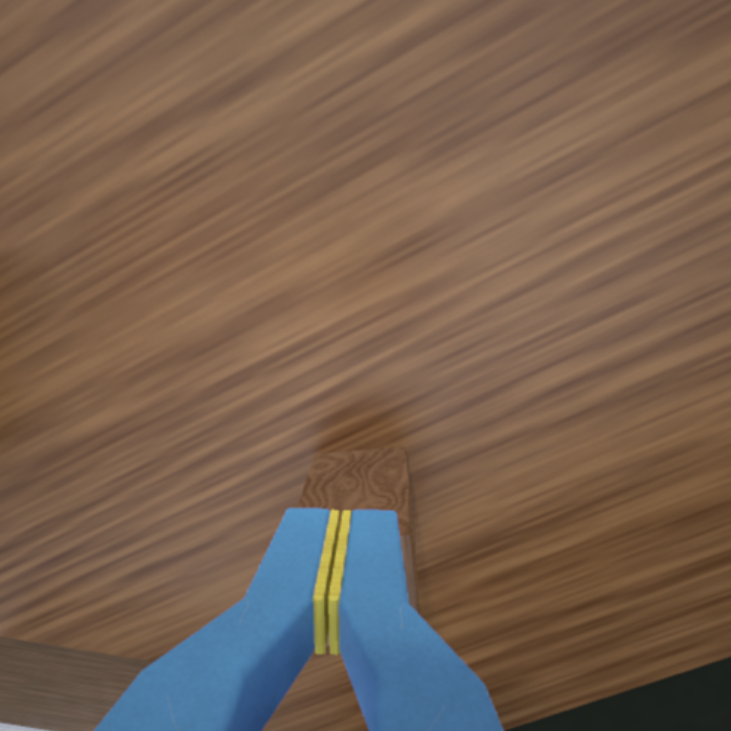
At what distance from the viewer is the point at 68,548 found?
23.6 cm

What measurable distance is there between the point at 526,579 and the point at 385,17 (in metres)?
0.24

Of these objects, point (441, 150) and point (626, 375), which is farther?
point (626, 375)

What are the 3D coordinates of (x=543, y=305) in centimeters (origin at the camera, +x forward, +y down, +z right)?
(18.3, -2.3, 7.0)

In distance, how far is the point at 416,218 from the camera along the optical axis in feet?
0.57

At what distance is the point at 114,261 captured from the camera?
188mm

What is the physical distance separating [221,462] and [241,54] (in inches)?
6.29

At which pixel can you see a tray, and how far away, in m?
(40, 700), 0.232 m

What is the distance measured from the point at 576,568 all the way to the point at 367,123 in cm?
21.3

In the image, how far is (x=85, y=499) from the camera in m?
0.23

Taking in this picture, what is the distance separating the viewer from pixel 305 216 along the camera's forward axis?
0.18 m

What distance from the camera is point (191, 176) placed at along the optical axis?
0.576 feet

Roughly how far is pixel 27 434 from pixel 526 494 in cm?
22.1

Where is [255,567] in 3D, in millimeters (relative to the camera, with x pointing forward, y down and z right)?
(233, 96, -52)

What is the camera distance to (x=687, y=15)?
0.15 meters

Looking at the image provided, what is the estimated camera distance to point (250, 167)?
0.17m

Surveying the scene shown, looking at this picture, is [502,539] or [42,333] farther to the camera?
[502,539]
